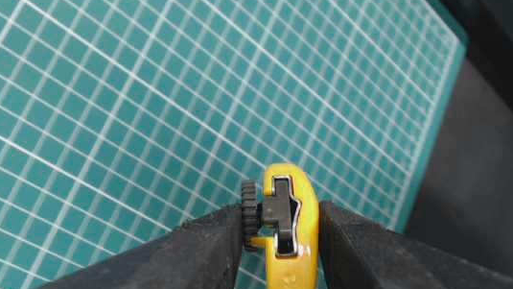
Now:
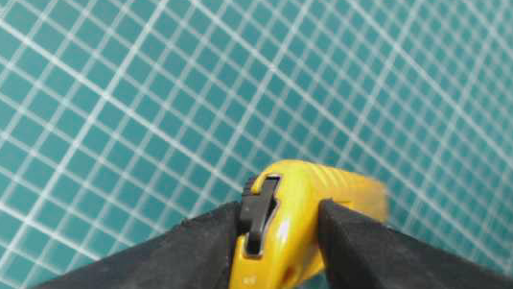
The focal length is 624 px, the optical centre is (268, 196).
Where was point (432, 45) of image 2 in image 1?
[296, 43]
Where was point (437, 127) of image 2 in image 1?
[306, 120]
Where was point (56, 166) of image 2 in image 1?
out of view
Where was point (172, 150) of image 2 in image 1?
[31, 161]
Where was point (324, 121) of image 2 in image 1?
[190, 123]
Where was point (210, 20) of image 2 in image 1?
[63, 32]
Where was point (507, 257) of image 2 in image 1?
hidden
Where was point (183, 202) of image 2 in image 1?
[47, 210]
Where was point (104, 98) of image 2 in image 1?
out of view
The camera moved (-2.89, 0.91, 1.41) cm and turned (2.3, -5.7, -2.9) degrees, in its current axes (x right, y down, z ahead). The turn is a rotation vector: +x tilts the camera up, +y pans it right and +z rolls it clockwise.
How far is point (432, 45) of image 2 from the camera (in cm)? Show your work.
Match in image 1: (296, 43)
Lens distortion: small
Corrected for the turn = (296, 43) rotated by (-2.3, 5.7, 2.9) degrees = (365, 71)
Shift in x = 365 - 432 = -67 px
Pixels from centre = 365 - 268 = 97 px
Depth = (focal length × move right - pixels from centre × move ahead) / shift = (624 × (-2.89) - 97 × 1.41) / (-67) = (-1803.36 - 136.77) / (-67) = -1940.13 / (-67) = 29.0 cm
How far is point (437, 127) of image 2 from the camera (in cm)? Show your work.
Match in image 1: (306, 120)
Lens distortion: small
Corrected for the turn = (306, 120) rotated by (-2.3, 5.7, 2.9) degrees = (372, 148)
Shift in x = 372 - 437 = -65 px
Pixels from centre = 372 - 268 = 104 px
Depth = (focal length × move right - pixels from centre × move ahead) / shift = (624 × (-2.89) - 104 × 1.41) / (-65) = (-1803.36 - 146.64) / (-65) = -1950 / (-65) = 30.0 cm
